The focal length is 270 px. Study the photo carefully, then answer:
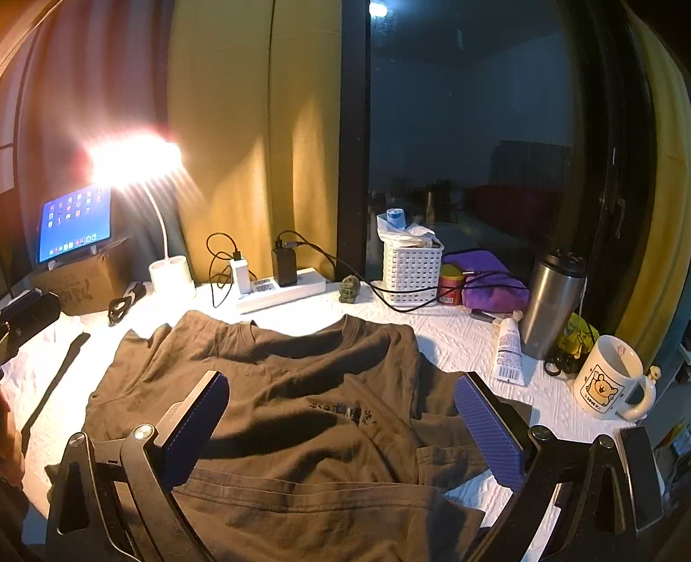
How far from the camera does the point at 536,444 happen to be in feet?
0.17

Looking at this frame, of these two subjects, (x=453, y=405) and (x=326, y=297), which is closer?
(x=453, y=405)

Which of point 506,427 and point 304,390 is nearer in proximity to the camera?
point 506,427

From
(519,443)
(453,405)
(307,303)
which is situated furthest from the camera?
(307,303)

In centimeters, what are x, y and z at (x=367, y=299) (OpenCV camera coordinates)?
(4.2, 3.5, 51.2)

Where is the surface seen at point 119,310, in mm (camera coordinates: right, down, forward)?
(-462, 53, 413)

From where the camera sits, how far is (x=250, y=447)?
0.757 ft

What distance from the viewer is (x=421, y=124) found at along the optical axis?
1.575 ft

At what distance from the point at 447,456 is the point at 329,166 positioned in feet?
1.48

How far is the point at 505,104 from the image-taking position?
1.509ft

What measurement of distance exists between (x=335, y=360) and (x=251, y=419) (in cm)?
13.3

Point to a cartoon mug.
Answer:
(606, 378)

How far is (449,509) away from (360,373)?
0.21m

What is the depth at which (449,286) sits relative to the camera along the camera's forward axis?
0.47 meters

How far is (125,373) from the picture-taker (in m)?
0.29

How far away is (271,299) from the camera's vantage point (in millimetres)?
487

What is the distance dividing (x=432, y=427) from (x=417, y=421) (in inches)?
0.70

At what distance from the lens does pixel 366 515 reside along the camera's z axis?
0.537ft
